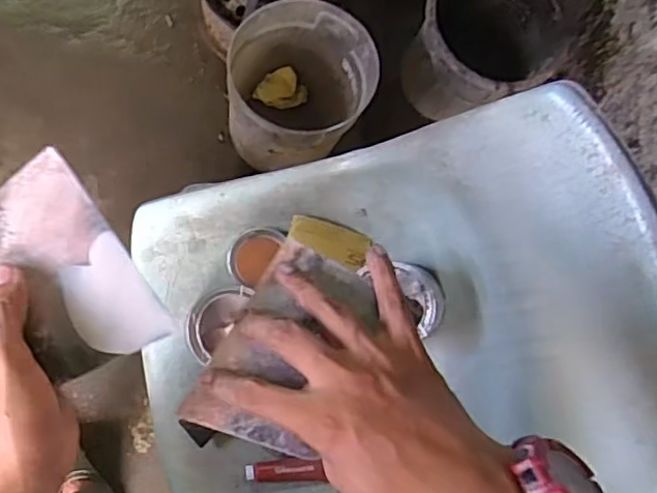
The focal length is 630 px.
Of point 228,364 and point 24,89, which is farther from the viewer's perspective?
point 24,89

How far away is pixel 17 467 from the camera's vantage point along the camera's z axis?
306 mm

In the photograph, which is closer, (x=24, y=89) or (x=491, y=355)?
(x=491, y=355)

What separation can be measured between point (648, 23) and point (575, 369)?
3.603ft

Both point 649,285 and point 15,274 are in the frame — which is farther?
point 649,285

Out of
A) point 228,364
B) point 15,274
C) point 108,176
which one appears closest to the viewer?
point 15,274

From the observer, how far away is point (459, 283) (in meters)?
0.834

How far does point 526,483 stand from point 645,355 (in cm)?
25.2

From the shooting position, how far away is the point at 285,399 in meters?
0.346

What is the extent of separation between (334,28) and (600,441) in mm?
1044

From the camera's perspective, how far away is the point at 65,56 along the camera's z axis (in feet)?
4.812

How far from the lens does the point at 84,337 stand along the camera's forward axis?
1.175ft

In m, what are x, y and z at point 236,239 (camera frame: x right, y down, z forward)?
(-0.130, -0.009, 0.848)

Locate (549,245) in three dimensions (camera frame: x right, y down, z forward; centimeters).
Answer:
(19.0, -0.1, 61.2)

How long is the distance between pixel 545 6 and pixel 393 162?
3.038ft

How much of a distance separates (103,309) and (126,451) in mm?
1064

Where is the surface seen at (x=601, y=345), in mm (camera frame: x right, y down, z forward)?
(219, 82, 579)

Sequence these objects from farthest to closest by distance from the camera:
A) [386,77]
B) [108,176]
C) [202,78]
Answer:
[386,77], [202,78], [108,176]

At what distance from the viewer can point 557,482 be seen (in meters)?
0.333

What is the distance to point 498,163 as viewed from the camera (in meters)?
0.621

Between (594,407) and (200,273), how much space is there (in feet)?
1.597

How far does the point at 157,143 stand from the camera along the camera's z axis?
1.492 metres

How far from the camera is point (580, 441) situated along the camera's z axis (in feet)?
1.965
